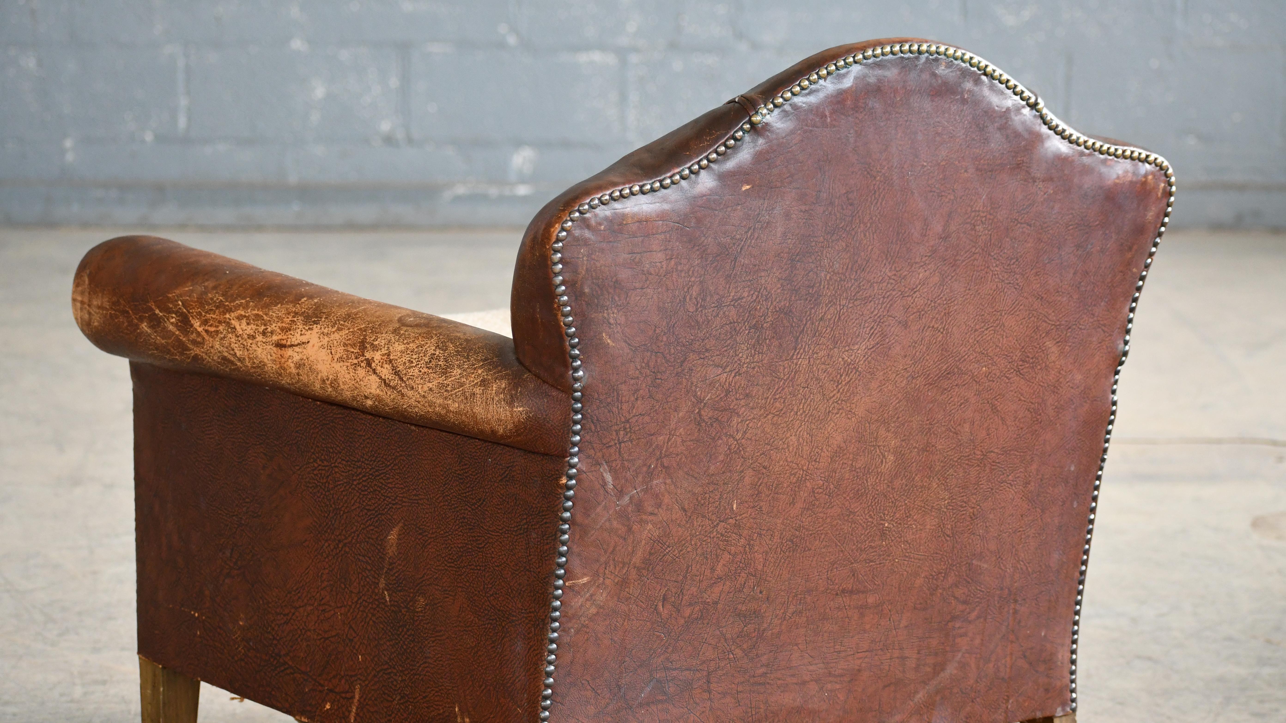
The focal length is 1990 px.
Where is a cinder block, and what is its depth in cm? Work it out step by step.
Location: (178, 163)
Endpoints: (67, 163), (286, 163)
Size in pixels = 286 - 67 = 219 px
Actual size ≈ 39.5 cm
Distance from the camera = focal length × actual size / size in pixels = 1990 × 39.5 / 219 = 358.9 cm
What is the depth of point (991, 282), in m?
1.125
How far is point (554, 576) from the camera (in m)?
1.065
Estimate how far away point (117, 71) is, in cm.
353.9
